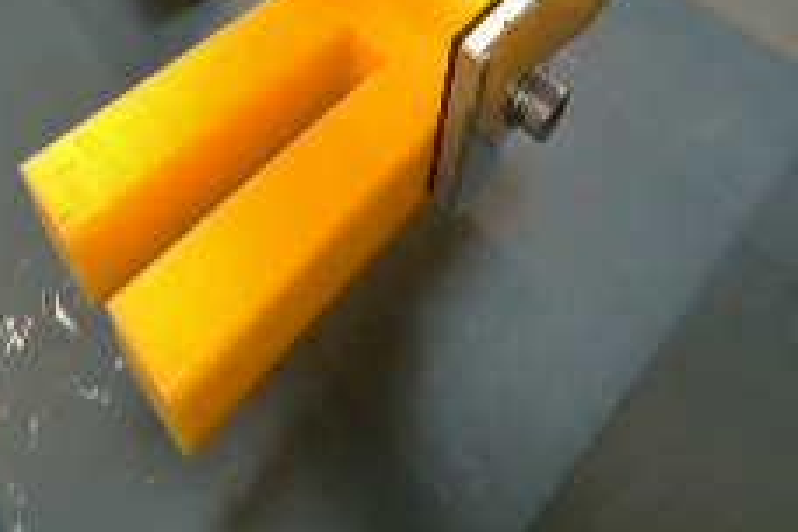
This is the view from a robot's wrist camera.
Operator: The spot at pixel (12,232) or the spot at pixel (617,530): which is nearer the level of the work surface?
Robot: The spot at pixel (12,232)
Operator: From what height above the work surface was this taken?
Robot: 6.4 inches
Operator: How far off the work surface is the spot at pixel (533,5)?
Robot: 4.0 inches
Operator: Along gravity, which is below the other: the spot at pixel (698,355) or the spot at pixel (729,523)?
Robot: The spot at pixel (698,355)
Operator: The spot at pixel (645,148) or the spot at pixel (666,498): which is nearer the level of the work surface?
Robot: The spot at pixel (645,148)
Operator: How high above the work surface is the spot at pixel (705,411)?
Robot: 1.0 inches
